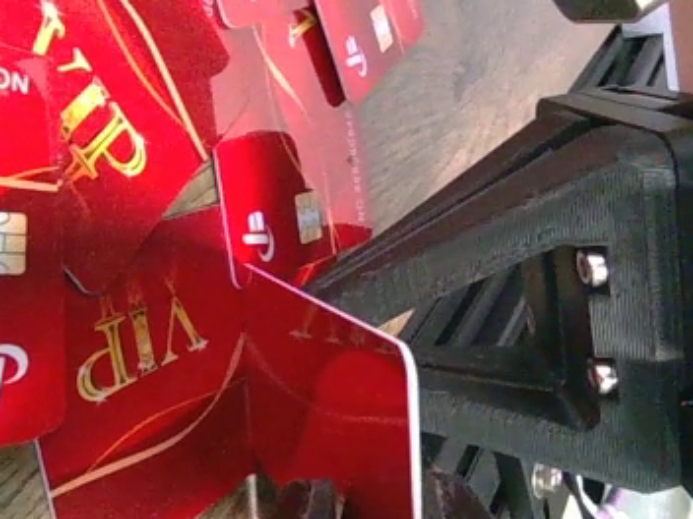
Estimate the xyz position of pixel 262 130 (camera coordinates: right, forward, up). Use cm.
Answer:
(-1.7, 15.7, 2.6)

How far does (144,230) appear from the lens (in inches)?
5.10

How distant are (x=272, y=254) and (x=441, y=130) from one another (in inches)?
3.76

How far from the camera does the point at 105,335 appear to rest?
12.4 cm

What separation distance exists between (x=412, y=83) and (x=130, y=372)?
12.5 cm

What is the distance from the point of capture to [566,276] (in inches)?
5.62

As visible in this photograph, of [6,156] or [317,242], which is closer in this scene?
[6,156]

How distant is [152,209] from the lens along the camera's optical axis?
5.14 inches

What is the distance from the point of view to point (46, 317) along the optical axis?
0.364 feet

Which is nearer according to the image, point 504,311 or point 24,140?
point 24,140

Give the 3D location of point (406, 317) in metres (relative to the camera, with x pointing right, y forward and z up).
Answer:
(0.017, 0.214, -0.016)

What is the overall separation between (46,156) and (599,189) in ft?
0.281

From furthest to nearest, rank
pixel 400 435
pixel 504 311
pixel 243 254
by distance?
pixel 504 311 → pixel 243 254 → pixel 400 435

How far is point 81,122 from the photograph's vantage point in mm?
118

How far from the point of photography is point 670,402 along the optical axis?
0.136m

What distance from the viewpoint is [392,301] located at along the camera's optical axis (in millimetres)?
139

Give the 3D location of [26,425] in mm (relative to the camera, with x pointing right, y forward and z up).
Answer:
(-44, 108, -23)

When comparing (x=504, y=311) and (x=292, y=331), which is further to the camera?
(x=504, y=311)

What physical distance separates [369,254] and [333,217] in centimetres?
3.5

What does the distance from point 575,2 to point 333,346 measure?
0.264 ft

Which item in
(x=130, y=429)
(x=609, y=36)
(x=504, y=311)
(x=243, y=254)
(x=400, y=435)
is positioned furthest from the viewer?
(x=609, y=36)

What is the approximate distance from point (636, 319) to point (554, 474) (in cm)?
16.4

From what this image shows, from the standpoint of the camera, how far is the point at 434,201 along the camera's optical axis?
0.496 ft
